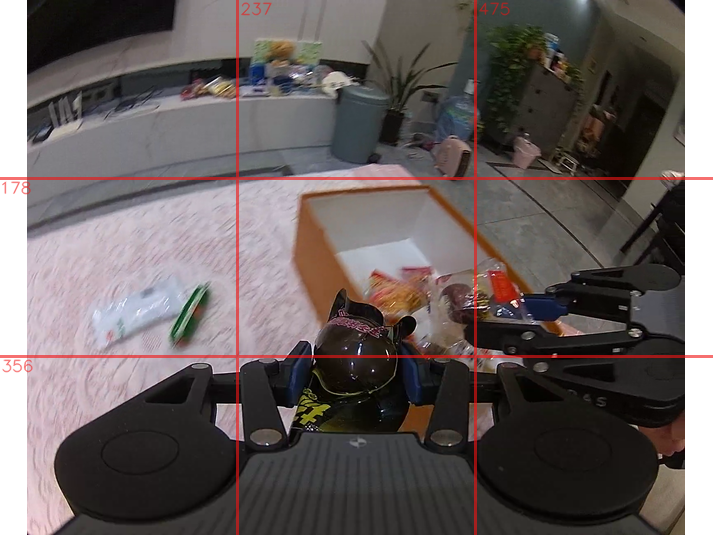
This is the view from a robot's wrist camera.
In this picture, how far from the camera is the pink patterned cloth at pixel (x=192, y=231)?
around 43.2 cm
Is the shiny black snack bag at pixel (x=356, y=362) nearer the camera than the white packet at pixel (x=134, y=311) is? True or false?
true
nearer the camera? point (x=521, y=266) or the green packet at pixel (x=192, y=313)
the green packet at pixel (x=192, y=313)
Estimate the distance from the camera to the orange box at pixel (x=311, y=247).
around 34.9 cm
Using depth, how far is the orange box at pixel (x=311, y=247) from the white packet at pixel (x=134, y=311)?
around 24.4 cm
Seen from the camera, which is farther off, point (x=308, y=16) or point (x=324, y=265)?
point (x=308, y=16)
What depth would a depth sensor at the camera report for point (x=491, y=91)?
around 197.1 cm
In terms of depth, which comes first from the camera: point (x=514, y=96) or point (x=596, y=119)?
point (x=514, y=96)
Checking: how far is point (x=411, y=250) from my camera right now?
around 49.6 cm
